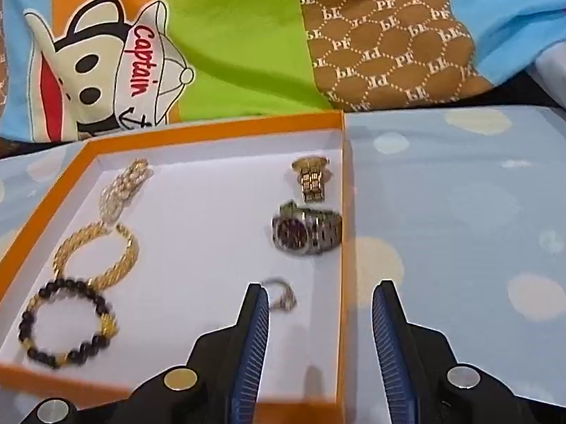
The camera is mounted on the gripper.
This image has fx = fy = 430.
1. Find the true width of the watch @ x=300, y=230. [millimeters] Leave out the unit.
26
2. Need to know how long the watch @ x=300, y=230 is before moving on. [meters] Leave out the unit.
0.038
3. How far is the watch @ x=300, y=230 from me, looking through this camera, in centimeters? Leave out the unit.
22.9
